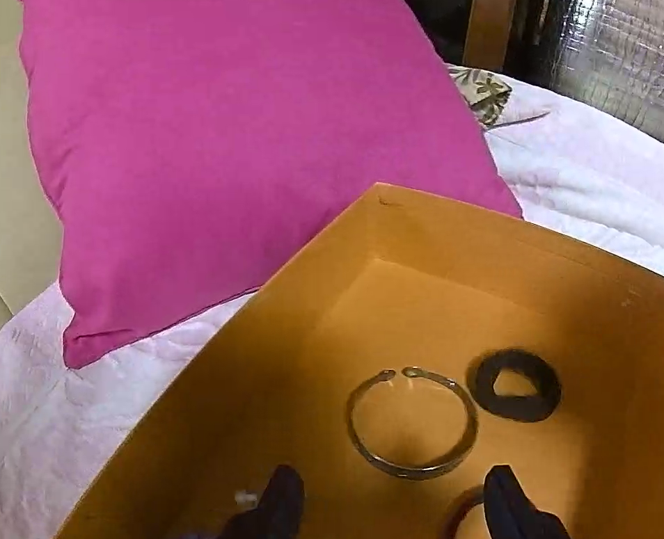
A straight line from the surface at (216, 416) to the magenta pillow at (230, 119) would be 0.168 metres long.
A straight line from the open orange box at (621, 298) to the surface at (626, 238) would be 0.213 metres long.
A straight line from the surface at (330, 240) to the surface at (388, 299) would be 0.060 metres long.
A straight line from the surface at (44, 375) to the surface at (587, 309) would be 0.352 metres long.
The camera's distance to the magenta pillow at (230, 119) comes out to 0.242 metres.
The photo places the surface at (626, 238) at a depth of 0.375 metres.
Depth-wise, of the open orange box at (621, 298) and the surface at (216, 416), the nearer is the surface at (216, 416).
